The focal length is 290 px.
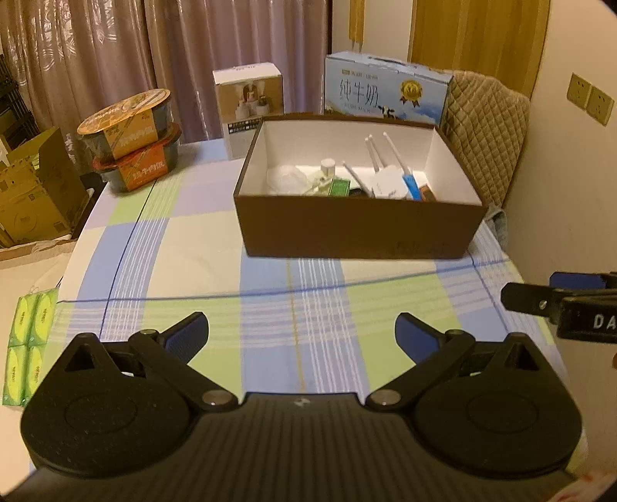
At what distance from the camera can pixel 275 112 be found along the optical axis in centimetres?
57.6

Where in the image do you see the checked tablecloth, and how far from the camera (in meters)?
(216, 247), 0.447 meters

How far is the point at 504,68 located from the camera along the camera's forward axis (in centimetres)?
61.5

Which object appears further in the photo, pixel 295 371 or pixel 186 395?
pixel 295 371

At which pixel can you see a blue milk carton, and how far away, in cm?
(385, 90), 51.3 cm

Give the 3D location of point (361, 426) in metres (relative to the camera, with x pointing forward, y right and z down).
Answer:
(0.052, 0.011, 0.036)

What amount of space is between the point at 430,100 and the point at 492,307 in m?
0.428

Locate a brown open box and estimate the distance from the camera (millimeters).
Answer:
(358, 228), 388 millimeters

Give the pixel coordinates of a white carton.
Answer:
[251, 104]

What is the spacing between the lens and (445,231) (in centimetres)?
38.0

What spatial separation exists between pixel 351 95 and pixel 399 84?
0.105m

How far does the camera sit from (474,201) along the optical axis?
0.376 meters

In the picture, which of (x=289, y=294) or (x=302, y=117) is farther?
(x=302, y=117)

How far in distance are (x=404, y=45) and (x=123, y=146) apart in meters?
0.856

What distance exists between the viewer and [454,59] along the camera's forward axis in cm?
67.7

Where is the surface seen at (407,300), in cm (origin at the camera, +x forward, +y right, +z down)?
(38.6, 14.1, 6.8)

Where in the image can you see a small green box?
[339, 188]

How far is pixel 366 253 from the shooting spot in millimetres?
423

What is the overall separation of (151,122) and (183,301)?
378 millimetres

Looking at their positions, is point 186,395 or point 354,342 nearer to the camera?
point 186,395

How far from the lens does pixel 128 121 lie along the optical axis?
1.463 ft

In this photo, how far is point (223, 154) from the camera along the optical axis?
63.7 cm
